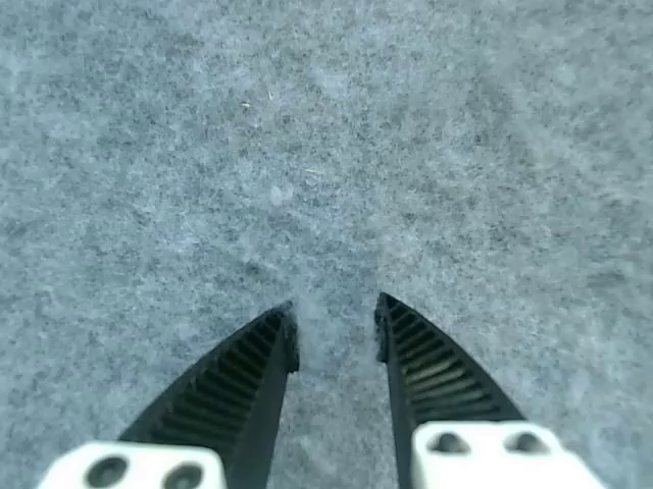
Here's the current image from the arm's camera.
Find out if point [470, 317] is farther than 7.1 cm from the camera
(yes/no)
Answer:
Yes
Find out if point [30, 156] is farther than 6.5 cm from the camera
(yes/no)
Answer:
Yes
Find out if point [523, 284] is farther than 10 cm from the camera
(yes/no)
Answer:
Yes
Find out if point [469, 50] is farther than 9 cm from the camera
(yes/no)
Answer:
Yes
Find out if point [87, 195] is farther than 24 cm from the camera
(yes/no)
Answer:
No
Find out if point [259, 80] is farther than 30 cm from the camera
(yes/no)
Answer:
No
